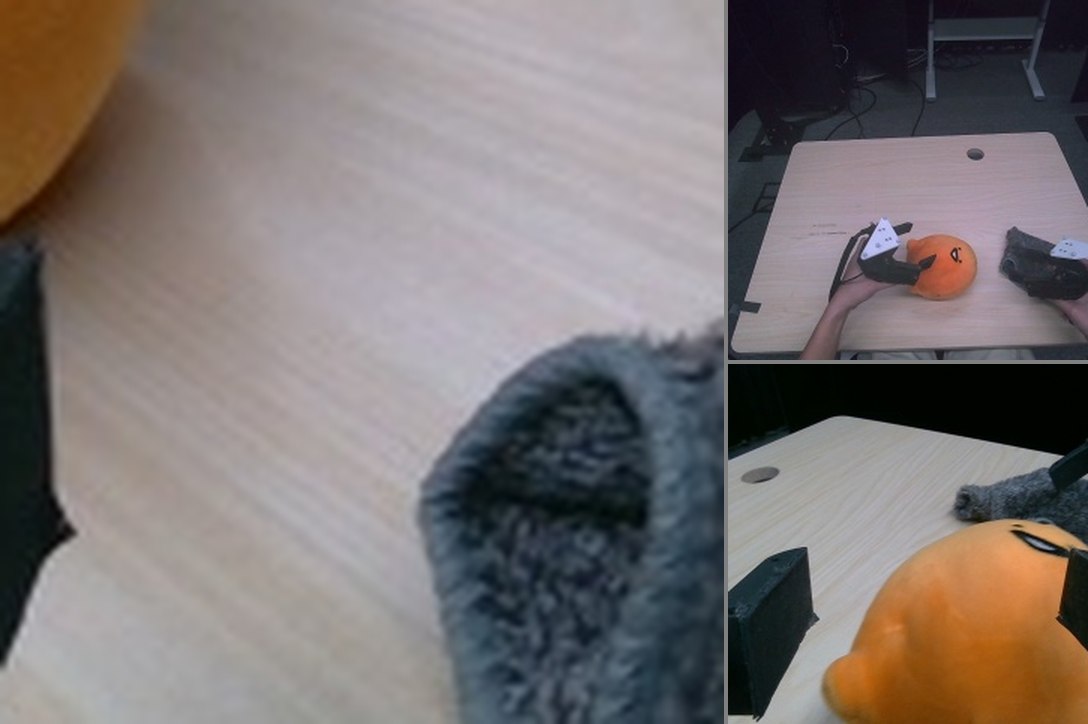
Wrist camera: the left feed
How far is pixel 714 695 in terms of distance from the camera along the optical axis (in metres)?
0.134

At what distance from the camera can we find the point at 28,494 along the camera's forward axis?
9.7cm

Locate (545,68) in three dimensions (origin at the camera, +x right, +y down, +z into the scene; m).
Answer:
(0.028, -0.045, 0.213)

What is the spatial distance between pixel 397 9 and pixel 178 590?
105 mm

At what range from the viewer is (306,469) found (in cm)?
17.8

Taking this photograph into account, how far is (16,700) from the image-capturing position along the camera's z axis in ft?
0.542

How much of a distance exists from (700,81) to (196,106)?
0.078m

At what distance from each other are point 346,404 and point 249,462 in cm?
1.4

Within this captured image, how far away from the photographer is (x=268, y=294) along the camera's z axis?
0.639 feet

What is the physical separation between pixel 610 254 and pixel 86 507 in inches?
3.00

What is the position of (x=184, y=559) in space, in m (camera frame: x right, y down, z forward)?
(-0.022, 0.023, 0.173)

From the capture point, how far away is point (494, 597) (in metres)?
0.156

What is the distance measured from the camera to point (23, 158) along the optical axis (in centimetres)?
17.7

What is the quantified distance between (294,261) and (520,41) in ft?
0.176

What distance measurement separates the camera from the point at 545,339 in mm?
184

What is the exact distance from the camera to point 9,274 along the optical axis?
0.095 metres

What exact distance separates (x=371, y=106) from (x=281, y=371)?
0.050 meters

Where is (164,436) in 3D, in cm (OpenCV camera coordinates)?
(-2.6, 0.9, 18.4)
